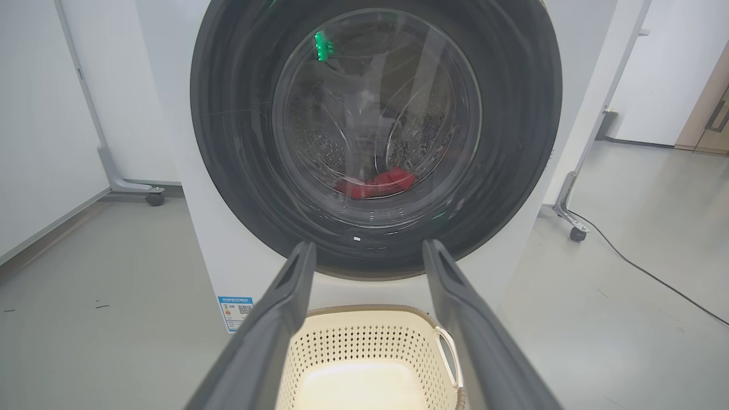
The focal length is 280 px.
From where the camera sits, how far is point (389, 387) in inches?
19.61

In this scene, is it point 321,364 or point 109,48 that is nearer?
point 321,364

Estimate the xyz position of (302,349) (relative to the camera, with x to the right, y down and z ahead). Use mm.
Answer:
(-115, 242, 503)

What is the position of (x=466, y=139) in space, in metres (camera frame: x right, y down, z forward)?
(0.149, -0.115, 0.404)

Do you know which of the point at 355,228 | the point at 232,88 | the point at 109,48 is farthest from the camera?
the point at 109,48

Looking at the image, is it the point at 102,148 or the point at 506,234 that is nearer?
the point at 506,234

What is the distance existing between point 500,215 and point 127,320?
66.8cm

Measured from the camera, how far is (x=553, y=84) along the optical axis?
29.6 centimetres

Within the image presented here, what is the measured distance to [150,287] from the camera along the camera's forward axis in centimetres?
55.8

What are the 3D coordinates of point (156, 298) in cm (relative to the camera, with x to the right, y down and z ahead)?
(-42.0, 16.4, 54.3)

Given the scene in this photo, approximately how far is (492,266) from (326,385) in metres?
0.368

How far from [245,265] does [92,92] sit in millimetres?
818

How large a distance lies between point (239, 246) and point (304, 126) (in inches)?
8.80

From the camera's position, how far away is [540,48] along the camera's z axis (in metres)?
0.276

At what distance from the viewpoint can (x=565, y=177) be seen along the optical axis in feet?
3.410

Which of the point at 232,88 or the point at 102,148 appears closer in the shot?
the point at 232,88

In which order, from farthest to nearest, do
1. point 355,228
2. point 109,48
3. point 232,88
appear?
1. point 109,48
2. point 355,228
3. point 232,88

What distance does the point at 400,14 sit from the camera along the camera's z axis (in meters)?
0.307

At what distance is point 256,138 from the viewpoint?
0.369 metres

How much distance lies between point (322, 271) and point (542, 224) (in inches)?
41.75

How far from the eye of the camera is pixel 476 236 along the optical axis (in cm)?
40.8

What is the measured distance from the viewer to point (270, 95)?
0.350m

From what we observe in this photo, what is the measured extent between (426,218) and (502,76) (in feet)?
0.704
